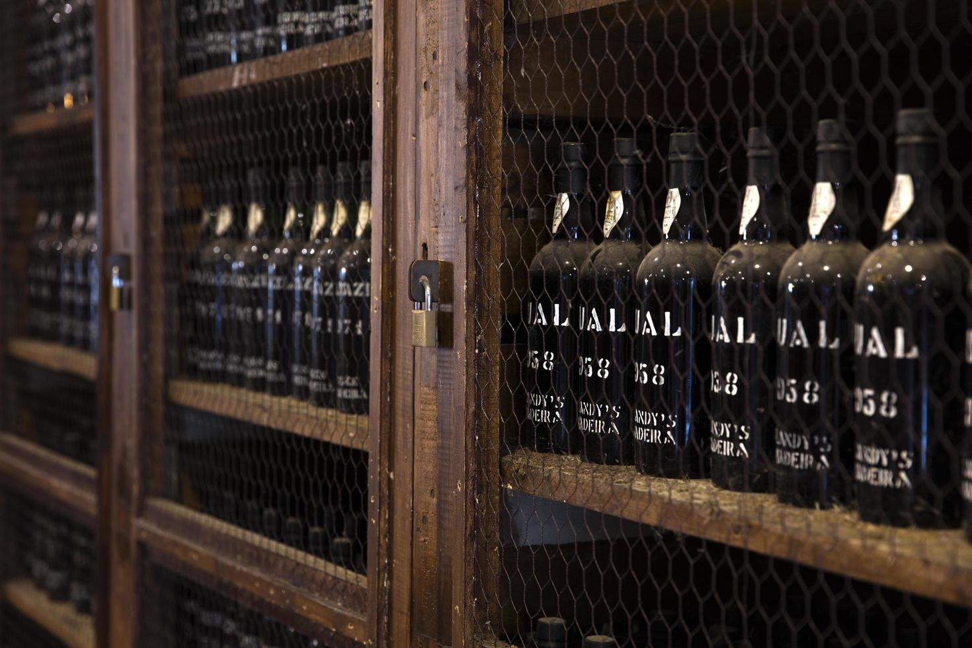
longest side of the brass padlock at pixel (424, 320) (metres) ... 0.06
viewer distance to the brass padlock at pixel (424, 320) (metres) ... 1.43
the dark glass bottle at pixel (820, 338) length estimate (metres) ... 0.29
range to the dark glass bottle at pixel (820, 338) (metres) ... 1.20
